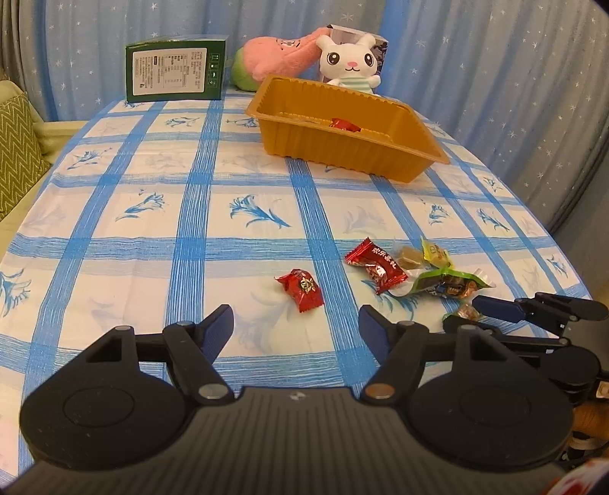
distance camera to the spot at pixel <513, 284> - 273mm
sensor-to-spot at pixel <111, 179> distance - 282mm
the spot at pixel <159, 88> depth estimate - 457mm
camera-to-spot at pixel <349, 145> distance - 340mm
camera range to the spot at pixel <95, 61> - 713mm
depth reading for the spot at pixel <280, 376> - 172mm
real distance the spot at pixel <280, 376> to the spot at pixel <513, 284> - 298mm
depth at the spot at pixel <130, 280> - 200mm
